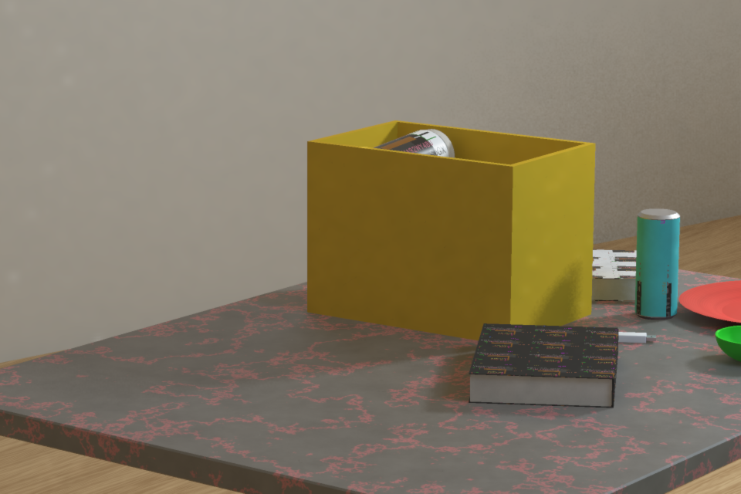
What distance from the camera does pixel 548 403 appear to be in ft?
9.638

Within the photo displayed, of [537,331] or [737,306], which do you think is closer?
[537,331]

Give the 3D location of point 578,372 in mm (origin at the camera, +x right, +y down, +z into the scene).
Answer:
(231, 139, 2946)

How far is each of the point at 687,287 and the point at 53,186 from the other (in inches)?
91.08

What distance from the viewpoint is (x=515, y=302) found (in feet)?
10.487

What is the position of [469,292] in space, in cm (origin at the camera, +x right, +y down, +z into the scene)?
(12.0, 5.5, 321.8)

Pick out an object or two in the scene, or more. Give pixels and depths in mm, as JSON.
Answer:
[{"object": "can", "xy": [657, 264], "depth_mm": 3313}]

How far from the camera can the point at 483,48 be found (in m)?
6.345

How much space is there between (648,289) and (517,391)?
440 millimetres

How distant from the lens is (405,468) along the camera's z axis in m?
2.701

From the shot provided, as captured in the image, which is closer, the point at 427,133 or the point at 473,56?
the point at 427,133

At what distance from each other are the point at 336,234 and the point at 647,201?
3607 mm

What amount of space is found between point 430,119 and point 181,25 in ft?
2.613

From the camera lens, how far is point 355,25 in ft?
19.860

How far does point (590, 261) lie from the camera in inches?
131.60

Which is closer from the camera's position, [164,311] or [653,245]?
[653,245]

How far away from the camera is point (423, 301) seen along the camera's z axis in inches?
128.30

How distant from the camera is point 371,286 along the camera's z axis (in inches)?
129.88
